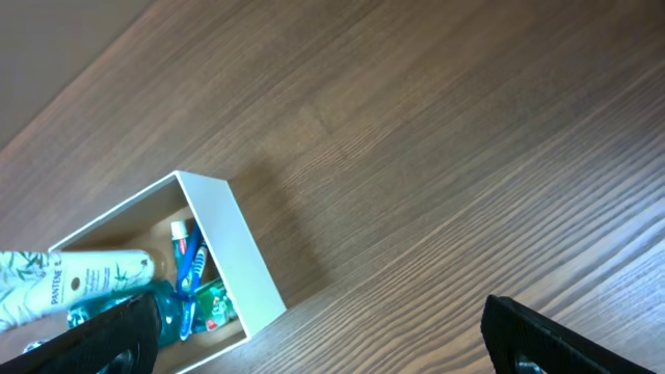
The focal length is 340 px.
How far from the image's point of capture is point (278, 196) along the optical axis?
427 millimetres

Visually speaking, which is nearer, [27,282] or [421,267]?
[27,282]

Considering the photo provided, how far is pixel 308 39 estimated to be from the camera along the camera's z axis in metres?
0.440

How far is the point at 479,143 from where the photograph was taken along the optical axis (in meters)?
0.384

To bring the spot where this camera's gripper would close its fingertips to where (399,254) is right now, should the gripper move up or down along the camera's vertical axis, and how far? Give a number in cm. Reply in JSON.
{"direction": "down", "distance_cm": 4.4}

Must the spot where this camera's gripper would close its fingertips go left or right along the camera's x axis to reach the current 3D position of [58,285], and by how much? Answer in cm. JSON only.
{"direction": "left", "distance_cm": 25.5}

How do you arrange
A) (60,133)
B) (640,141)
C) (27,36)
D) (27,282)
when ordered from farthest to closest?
(60,133) → (27,36) → (640,141) → (27,282)

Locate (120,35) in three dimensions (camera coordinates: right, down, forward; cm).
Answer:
(-31.8, -22.8, 50.7)

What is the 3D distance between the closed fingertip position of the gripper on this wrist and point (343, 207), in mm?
315

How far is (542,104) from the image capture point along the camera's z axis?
1.226 ft

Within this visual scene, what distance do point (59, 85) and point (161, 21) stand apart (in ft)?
0.621

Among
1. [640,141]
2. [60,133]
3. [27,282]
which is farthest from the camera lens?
[60,133]

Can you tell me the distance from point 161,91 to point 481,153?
1.432 ft

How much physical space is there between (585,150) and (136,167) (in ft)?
1.850

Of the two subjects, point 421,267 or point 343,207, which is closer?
point 421,267

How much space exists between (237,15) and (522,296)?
1.645 ft

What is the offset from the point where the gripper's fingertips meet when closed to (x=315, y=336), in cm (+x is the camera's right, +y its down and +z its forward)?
(-1.6, 14.5, 30.7)

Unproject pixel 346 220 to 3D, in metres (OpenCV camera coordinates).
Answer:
(0.021, 0.042, 0.407)

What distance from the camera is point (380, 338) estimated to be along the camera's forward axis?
1.267 feet

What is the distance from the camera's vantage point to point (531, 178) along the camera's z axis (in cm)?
36.9

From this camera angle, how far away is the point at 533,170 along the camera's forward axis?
36.9cm

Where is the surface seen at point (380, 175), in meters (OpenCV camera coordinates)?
(0.062, -0.013, 0.404)

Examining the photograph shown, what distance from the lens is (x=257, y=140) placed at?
44.1 cm

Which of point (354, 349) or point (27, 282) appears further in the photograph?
point (354, 349)

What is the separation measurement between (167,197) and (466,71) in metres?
0.383

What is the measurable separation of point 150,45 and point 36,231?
0.329 m

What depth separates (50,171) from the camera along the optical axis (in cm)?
51.1
